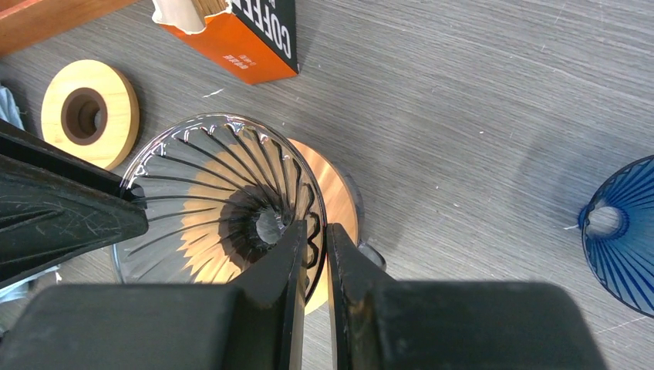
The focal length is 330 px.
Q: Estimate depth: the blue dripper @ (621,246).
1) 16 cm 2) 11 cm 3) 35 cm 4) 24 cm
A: 4
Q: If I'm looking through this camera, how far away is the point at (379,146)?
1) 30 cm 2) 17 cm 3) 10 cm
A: 1
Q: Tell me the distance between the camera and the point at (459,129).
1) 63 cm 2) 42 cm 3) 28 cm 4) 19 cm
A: 3
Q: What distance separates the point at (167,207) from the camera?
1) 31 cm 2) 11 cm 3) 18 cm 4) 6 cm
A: 3
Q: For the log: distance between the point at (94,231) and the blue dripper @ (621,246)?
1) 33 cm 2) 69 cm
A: 1
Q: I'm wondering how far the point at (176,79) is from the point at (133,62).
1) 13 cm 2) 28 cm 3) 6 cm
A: 3
